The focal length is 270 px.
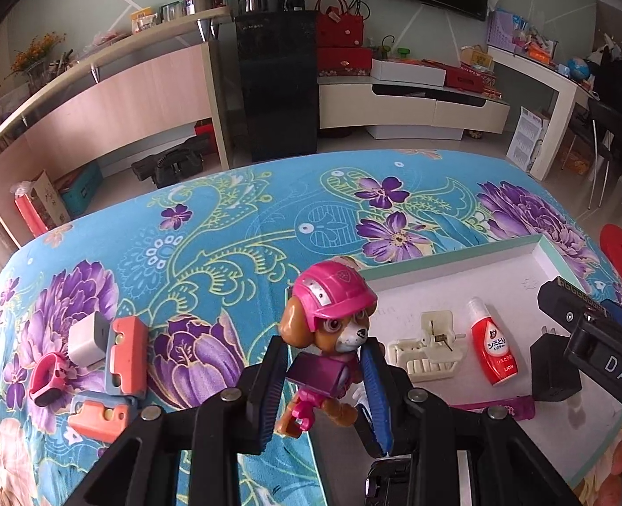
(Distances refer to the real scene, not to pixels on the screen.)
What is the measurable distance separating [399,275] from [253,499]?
0.203m

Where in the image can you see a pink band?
[49, 374]

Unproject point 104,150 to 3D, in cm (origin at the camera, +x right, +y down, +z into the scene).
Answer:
(-111.8, -57.6, 107.3)

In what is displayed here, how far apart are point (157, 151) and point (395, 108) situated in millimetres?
1346

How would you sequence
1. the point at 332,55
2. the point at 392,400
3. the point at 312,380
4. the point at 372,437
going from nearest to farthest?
1. the point at 392,400
2. the point at 312,380
3. the point at 372,437
4. the point at 332,55

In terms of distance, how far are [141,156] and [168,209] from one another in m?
1.437

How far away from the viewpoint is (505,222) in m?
0.280

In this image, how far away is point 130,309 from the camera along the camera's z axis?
0.217m

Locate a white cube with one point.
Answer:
(85, 339)

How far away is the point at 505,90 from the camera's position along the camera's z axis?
1407 mm

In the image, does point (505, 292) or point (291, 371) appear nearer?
point (291, 371)

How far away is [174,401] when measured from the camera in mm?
163

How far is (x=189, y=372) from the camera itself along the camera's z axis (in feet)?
0.592

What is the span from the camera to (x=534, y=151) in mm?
1169

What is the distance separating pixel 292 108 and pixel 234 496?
49.85 inches

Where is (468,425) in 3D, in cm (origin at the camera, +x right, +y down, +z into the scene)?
(4.8, 5.2, 6.0)

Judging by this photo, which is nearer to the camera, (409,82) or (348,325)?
(348,325)

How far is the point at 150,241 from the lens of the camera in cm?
27.2

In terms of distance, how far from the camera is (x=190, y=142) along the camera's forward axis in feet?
3.678

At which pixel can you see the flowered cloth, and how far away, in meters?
[210,235], 0.273 meters

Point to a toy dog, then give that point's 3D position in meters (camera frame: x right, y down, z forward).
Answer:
(329, 341), at (0.007, 0.035, 0.103)
